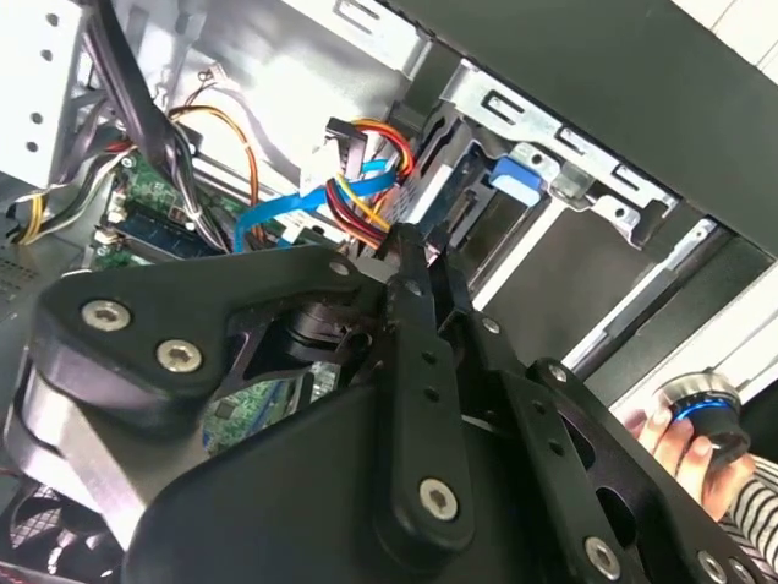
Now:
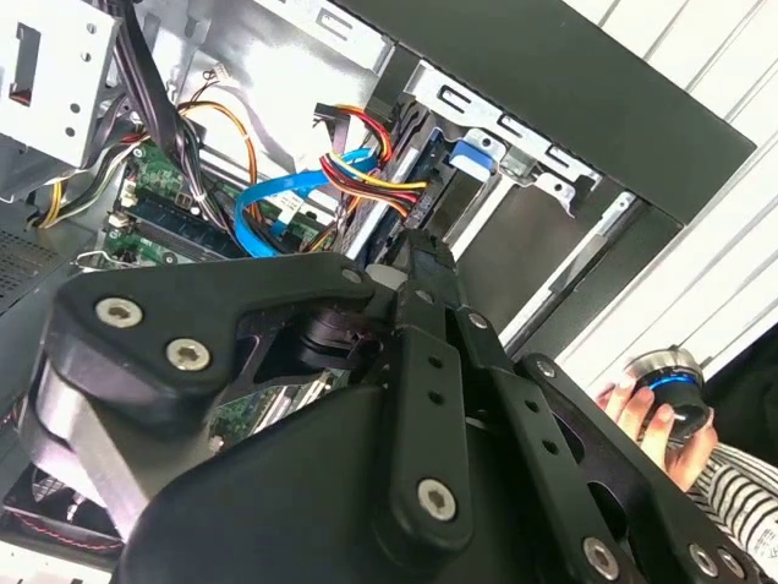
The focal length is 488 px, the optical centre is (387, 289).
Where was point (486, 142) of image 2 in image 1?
[536, 159]
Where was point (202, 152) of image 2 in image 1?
[197, 161]
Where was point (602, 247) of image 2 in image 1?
[671, 284]
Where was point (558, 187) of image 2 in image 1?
[619, 213]
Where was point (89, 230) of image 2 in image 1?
[76, 246]
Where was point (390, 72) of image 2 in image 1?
[425, 75]
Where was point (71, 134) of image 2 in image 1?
[34, 149]
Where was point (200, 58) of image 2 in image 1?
[194, 56]
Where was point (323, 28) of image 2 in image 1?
[342, 19]
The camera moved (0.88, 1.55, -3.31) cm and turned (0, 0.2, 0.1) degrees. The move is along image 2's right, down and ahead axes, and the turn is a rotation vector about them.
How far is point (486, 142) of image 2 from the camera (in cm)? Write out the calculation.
Match in image 1: (536, 159)
Lens distortion: small
With the camera's turn undone = (536, 159) rotated by (0, -0.2, -0.1) degrees = (534, 159)
Disparity in x = 534 - 486 = 48 px
Pixels from centre = 534 - 387 = 147 px
Depth = (focal length * move right - pixels from centre * move ahead) / disparity = (488 * 0.88 - 147 * (-3.31)) / 48 = (429.44 - (-486.57)) / 48 = 916.01 / 48 = 19.1 cm
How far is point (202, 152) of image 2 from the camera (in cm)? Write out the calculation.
Match in image 1: (197, 161)
Lens distortion: small
With the camera's turn undone = (197, 161) rotated by (0, -0.2, -0.1) degrees = (195, 161)
Disparity in y = 161 - 152 = 9 px, too small to triangulate
Depth ~ 34.7 cm
